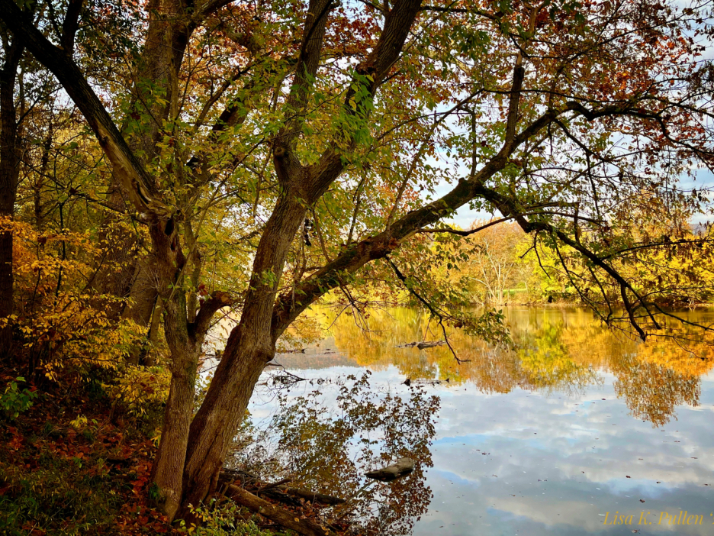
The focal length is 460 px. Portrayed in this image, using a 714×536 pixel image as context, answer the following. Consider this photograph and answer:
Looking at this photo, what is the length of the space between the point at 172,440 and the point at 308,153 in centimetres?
314

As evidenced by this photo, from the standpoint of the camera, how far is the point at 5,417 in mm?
5460

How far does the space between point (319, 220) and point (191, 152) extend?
4.86 ft

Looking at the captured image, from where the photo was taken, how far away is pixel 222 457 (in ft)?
15.7

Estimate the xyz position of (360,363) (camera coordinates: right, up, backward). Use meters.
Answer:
(0.12, -3.32, -16.03)

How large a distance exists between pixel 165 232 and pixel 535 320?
82.5ft

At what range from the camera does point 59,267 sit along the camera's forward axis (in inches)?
230

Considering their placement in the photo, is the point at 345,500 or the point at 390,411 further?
the point at 390,411

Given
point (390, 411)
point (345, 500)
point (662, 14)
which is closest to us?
point (662, 14)

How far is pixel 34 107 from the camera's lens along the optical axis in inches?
294

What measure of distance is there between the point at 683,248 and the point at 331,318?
19.4 m

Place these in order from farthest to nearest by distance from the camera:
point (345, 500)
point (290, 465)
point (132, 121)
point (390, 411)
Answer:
point (390, 411) → point (290, 465) → point (345, 500) → point (132, 121)

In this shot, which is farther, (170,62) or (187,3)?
(187,3)

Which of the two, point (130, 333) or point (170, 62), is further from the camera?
point (130, 333)

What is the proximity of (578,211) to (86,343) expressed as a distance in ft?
21.1

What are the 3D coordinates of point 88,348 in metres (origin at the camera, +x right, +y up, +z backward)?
(-3.74, -1.12, -6.44)

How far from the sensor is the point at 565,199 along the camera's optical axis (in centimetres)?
537

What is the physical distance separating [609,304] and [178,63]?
19.1ft

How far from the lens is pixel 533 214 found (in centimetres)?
471

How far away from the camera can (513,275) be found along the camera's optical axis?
3906cm

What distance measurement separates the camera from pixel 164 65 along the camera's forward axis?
6914 millimetres

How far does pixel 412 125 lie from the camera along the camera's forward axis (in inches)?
249

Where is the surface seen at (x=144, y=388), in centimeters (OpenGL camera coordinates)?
(-318, -180, -692)
